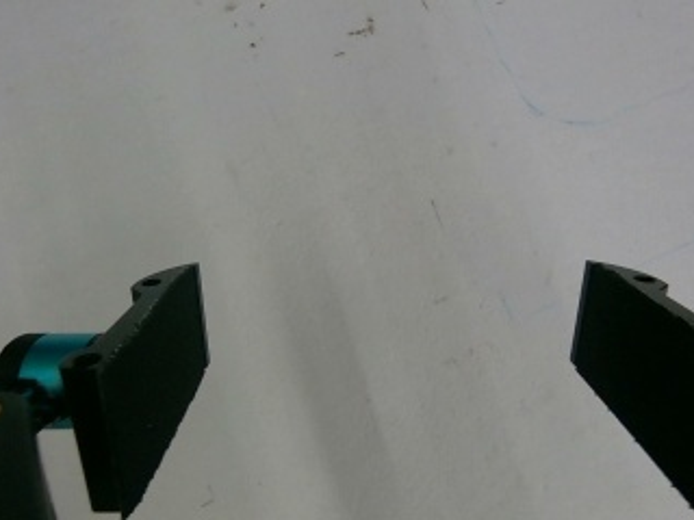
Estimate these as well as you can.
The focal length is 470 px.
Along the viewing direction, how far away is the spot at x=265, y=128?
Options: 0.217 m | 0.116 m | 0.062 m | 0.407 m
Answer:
0.217 m
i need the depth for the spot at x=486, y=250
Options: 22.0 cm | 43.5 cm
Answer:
22.0 cm
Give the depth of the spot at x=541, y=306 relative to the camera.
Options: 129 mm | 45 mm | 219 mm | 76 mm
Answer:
219 mm
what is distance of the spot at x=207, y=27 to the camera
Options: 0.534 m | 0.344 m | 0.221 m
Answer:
0.221 m
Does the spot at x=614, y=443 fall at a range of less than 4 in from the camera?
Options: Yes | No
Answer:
No
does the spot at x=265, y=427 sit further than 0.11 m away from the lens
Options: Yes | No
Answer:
Yes
